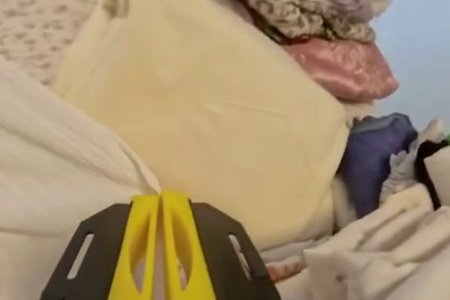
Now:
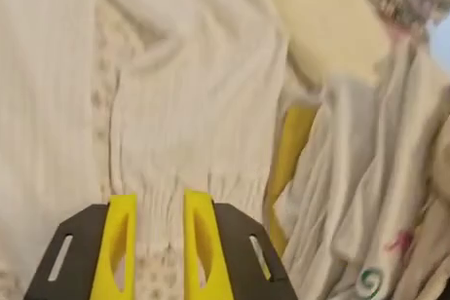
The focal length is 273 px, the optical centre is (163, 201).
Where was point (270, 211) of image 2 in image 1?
out of view
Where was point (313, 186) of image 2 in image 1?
out of view
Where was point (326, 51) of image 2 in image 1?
[219, 189]
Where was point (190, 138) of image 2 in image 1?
out of view
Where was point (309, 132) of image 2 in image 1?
out of view
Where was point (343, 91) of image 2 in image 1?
out of view
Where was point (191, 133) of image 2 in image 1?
out of view
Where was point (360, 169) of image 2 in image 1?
out of view
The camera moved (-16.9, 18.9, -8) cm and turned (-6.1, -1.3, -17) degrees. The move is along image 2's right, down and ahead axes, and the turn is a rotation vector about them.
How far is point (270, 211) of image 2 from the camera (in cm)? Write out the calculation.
In image 1: out of view, so can't triangulate
Estimated depth: about 33.6 cm
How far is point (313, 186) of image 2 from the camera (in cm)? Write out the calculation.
In image 1: out of view, so can't triangulate
Estimated depth: about 28.3 cm
